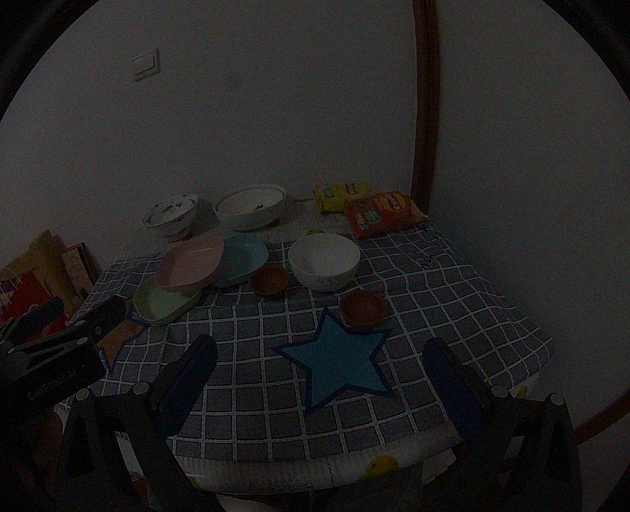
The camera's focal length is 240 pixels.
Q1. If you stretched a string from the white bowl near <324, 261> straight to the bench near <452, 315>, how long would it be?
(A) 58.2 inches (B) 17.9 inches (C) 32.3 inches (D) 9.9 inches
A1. (D)

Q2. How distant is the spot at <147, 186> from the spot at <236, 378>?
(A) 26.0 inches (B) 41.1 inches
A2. (A)

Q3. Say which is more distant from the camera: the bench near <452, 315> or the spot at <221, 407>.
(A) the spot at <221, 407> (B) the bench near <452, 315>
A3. (B)

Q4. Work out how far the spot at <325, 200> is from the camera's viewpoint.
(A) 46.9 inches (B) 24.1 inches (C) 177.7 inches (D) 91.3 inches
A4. (B)

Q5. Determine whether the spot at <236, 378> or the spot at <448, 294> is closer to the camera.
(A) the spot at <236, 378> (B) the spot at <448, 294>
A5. (A)

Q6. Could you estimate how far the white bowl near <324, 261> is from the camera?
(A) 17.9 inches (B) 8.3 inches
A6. (A)

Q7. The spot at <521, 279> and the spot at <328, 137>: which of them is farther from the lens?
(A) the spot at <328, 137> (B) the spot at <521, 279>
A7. (A)

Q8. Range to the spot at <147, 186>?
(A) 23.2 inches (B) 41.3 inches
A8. (A)

